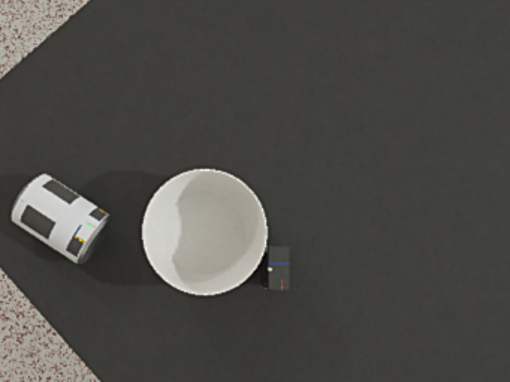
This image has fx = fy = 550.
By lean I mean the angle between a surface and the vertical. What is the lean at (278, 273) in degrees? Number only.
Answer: 90
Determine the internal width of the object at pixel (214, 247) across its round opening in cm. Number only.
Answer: 14.4
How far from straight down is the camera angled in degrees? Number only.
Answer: 8
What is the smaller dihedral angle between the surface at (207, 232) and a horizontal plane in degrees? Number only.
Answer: 0
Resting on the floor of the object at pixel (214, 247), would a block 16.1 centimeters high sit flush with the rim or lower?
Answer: no
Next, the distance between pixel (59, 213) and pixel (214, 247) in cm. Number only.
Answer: 21.1
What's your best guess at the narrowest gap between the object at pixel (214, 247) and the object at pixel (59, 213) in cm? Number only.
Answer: 5.4
